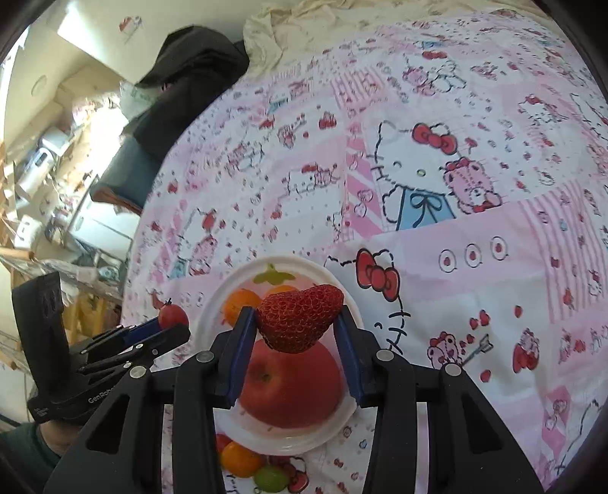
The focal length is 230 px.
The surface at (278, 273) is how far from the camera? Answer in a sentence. I'd estimate 23.7 cm.
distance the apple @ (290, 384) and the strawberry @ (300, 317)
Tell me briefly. Straight line: 6.3 cm.
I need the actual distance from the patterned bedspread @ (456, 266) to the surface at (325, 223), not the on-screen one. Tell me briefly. Looks like 13.0 cm.
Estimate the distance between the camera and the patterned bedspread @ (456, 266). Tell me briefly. 14.3 cm, roughly.
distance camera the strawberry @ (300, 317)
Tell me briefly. Roughly 10.9 cm from the viewpoint.
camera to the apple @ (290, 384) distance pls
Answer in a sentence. The apple @ (290, 384) sits about 13.7 cm away.
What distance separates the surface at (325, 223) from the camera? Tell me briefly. 22.9 cm from the camera.
